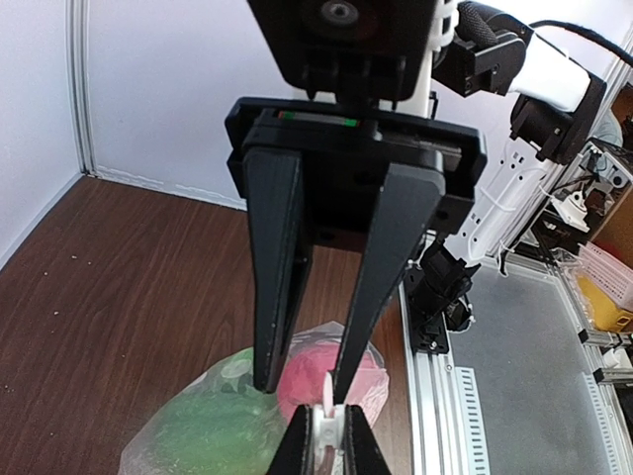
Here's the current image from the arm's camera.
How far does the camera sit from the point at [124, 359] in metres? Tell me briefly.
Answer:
0.371 m, roughly.
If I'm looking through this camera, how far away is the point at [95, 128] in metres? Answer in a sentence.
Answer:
Its depth is about 0.581 m.
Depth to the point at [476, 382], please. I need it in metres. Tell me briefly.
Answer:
Approximately 0.489 m.
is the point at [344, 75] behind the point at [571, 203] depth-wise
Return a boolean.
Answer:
false
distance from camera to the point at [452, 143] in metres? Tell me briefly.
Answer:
0.113 m from the camera.
